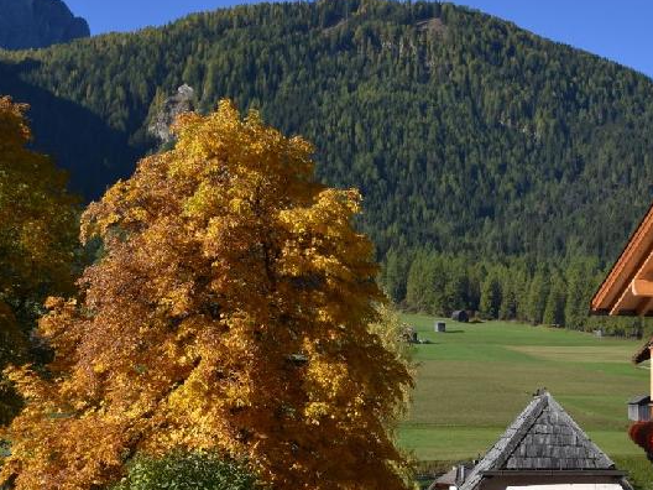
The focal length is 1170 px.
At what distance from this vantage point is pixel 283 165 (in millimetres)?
24389

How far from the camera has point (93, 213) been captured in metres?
24.9

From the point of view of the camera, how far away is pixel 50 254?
27689 mm

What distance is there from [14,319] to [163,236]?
224 inches

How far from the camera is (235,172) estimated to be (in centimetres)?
2369

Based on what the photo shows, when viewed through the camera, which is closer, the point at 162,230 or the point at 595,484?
the point at 162,230

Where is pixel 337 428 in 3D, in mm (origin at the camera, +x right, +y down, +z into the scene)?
(202, 3501, 22383)

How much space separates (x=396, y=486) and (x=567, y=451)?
1844cm

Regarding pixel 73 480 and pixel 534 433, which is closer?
pixel 73 480

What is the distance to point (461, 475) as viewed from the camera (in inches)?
2256

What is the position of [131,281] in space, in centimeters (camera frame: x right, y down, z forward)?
(-376, 71, 2296)

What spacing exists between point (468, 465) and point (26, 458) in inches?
1696

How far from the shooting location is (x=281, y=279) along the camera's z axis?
23.4 m

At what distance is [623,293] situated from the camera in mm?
22063

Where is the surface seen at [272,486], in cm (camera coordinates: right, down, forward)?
(-96, 434, 2113)

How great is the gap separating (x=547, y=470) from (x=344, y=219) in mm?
20032

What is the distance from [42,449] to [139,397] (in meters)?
2.12

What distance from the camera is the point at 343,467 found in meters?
22.5

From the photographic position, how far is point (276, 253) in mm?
23496

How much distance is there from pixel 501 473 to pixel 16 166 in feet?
63.3

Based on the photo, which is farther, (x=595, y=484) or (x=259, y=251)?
(x=595, y=484)
